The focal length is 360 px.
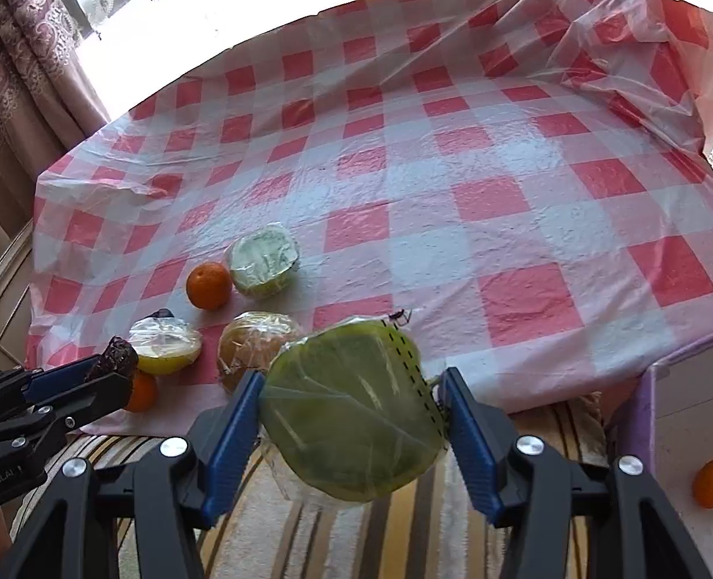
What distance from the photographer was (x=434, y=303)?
224 millimetres

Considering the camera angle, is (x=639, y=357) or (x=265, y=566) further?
(x=639, y=357)

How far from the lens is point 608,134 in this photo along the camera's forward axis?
28.2 centimetres

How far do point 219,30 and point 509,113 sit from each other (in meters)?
0.605

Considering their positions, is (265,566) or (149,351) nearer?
(265,566)

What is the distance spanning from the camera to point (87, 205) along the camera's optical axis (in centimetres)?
44.3

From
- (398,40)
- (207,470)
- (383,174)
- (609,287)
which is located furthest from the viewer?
(398,40)

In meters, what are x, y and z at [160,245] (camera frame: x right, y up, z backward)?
(-0.257, 0.058, -0.425)

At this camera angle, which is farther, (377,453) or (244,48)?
(244,48)

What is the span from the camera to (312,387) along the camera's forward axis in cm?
10.8

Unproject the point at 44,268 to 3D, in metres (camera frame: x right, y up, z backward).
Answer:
(-0.463, 0.031, -0.389)

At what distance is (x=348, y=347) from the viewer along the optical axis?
11.0cm

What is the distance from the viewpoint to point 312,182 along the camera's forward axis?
38.2 cm

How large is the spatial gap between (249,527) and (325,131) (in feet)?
1.577

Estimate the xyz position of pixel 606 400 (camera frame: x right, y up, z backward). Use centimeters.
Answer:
(14.6, -6.5, -16.7)

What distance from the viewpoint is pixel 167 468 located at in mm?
65

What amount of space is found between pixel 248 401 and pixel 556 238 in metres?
0.222

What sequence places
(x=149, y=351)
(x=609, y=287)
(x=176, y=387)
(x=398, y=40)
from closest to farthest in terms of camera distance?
(x=609, y=287), (x=149, y=351), (x=176, y=387), (x=398, y=40)

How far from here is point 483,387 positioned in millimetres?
173

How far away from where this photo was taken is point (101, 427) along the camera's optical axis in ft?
0.801

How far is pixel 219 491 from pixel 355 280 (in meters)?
0.201

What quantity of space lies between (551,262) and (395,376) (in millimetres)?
162
